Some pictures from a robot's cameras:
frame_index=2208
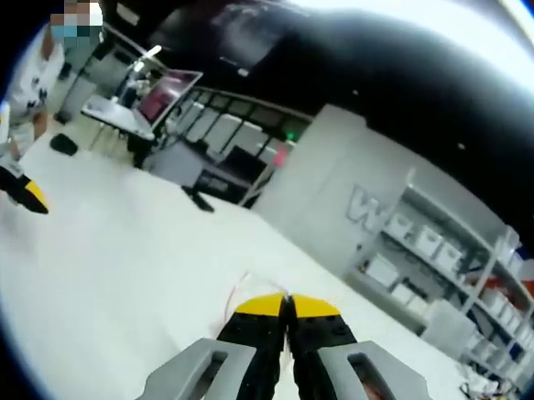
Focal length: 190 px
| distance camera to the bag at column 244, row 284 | 40.5 cm |
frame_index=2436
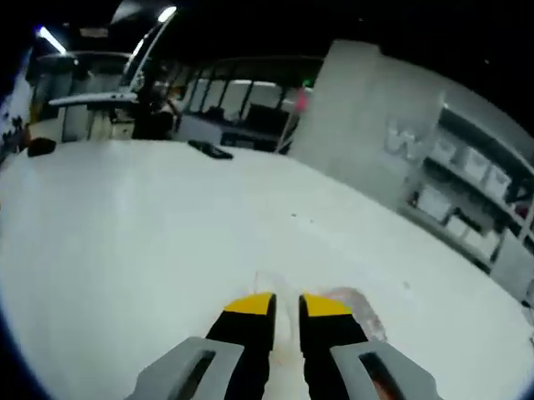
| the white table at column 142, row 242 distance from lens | 17.2 cm |
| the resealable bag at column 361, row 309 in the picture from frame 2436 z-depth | 16.3 cm |
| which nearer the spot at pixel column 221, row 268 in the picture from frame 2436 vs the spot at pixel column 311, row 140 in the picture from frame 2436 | the spot at pixel column 221, row 268 in the picture from frame 2436 |
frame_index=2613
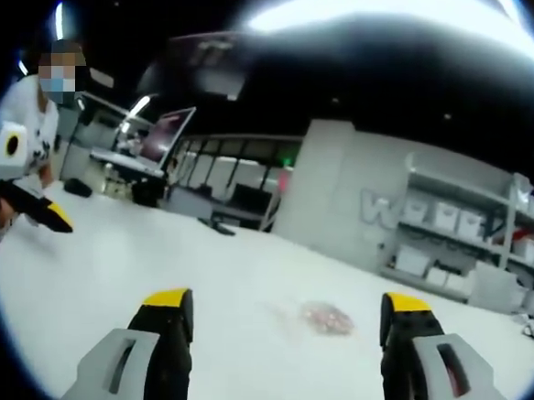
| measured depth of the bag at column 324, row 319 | 27.6 cm |
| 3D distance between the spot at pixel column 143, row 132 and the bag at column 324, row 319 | 611.6 cm |
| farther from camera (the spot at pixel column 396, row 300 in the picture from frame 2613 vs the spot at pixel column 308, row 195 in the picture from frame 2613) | the spot at pixel column 308, row 195 in the picture from frame 2613 |
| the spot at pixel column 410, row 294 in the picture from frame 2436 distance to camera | 21.4 cm |
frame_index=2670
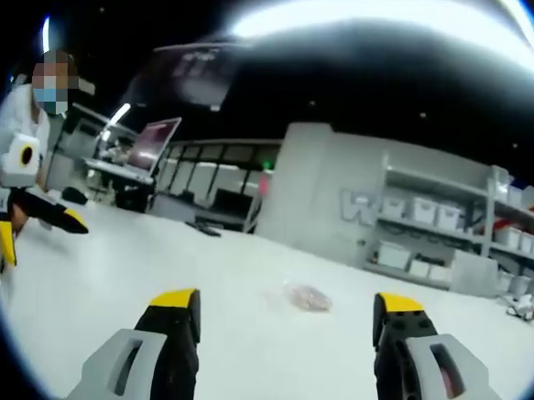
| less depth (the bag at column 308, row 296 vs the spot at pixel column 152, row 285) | the spot at pixel column 152, row 285 |
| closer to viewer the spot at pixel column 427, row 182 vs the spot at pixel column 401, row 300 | the spot at pixel column 401, row 300 |
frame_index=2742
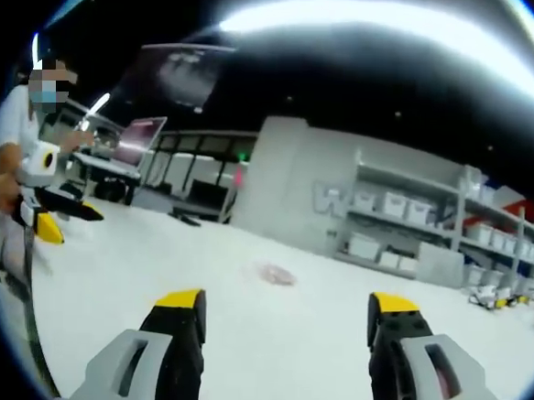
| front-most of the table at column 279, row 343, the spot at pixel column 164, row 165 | the table at column 279, row 343 |
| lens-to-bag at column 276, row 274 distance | 47.1 cm |
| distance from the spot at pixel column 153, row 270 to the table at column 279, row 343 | 22.4 cm |
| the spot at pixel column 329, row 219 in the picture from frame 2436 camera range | 38.8 cm |
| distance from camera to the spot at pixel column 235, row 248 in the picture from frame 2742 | 64.7 cm |
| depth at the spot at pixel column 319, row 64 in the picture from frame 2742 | 224.3 cm |
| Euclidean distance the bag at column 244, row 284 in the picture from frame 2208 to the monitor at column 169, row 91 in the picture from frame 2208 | 64.0 cm |
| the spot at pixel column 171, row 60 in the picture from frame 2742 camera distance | 64.8 cm |
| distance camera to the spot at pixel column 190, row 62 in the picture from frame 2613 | 60.8 cm |
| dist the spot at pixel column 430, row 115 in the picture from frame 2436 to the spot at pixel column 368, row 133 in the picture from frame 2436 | 93.3 cm |
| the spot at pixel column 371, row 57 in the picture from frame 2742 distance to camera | 170.4 cm |
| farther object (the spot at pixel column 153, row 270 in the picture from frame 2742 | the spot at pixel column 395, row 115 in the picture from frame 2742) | the spot at pixel column 395, row 115 in the picture from frame 2742 |
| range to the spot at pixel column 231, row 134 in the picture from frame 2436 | 225.5 cm |
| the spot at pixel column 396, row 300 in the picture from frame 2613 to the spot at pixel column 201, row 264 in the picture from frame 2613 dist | 35.3 cm |
